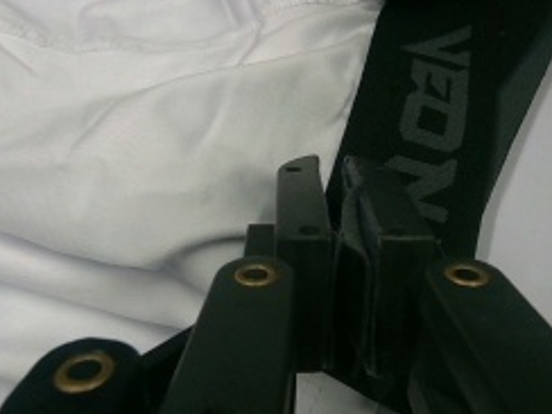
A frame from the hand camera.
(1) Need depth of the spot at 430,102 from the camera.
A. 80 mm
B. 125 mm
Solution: B
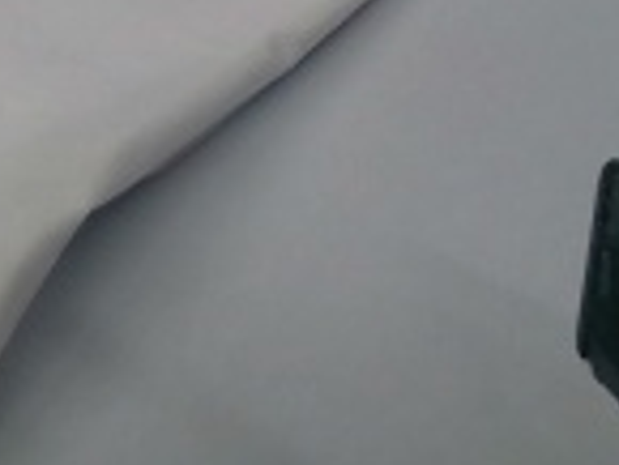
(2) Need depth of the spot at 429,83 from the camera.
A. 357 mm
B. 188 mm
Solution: B
